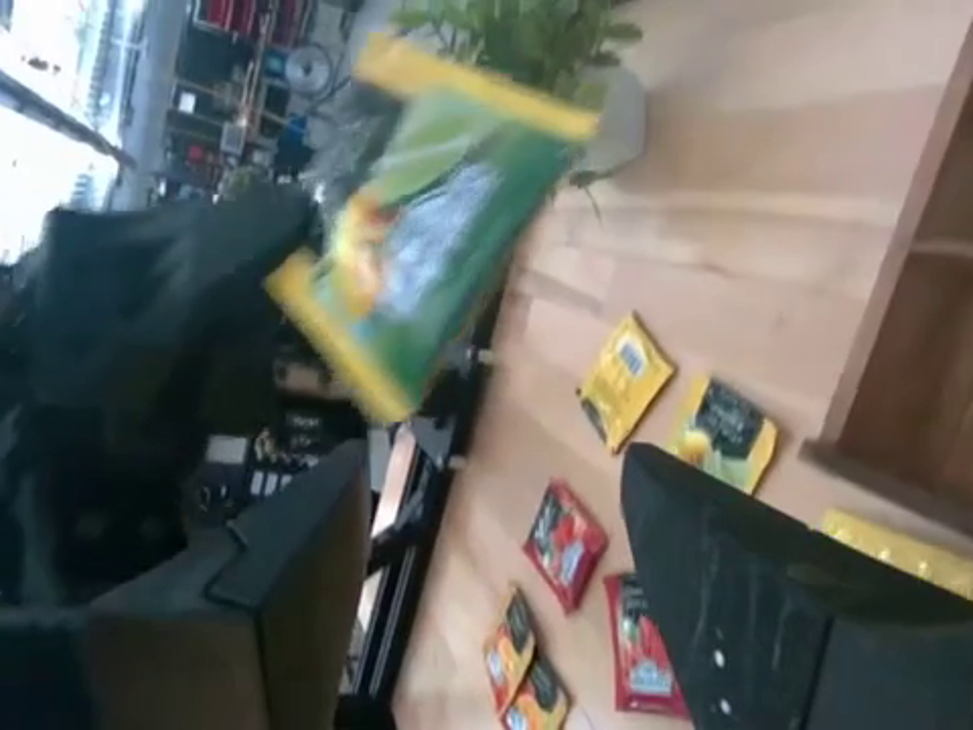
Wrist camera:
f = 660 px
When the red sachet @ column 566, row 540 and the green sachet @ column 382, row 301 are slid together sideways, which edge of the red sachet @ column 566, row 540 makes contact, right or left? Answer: Left
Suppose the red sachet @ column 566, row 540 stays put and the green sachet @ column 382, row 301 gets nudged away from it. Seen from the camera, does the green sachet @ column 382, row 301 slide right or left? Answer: Left
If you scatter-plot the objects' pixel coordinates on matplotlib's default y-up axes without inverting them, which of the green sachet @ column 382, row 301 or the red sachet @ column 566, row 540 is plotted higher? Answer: The red sachet
